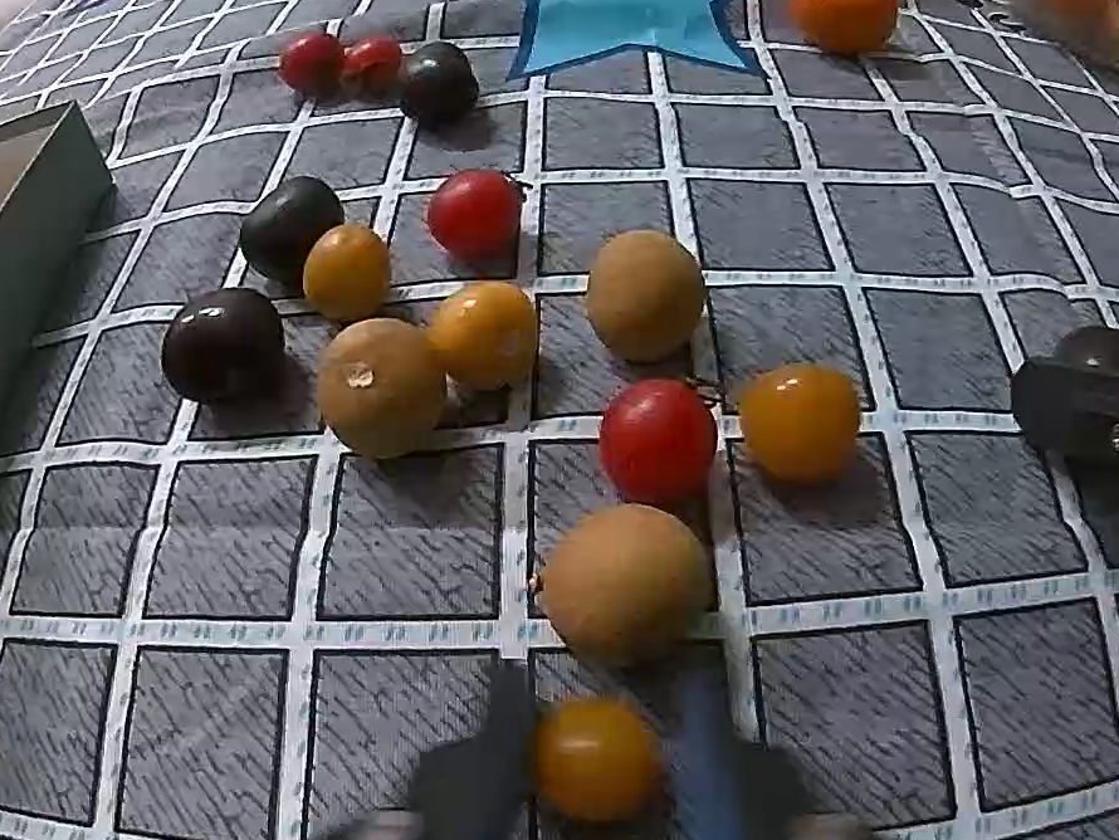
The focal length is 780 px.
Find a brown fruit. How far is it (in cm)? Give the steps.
Location: (628, 582)
Endpoints: (557, 634), (696, 535)
Span in pixels = sqrt((696 - 557)^2 + (634 - 535)^2) = 171 px
True span: about 2.7 cm
Depth = focal length * true span / span in pixels = 780 * 2.7 / 171 = 12.3 cm
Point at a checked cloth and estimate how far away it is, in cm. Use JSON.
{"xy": [854, 230], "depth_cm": 18.9}
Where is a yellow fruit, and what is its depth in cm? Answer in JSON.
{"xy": [596, 758], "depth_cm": 10.4}
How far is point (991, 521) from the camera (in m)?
0.144
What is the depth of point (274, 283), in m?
0.179
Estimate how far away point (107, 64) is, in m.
0.263
